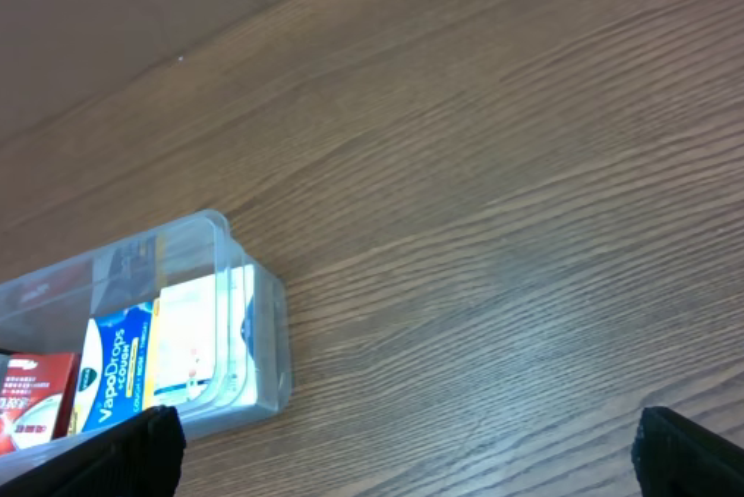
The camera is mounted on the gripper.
The left-right offset of the red packet near (30, 421) with respect to the end effector is 11.7 inches to the left.
For the fingertips to be even with the red packet near (30, 421), the arm must advance 8.4 inches.
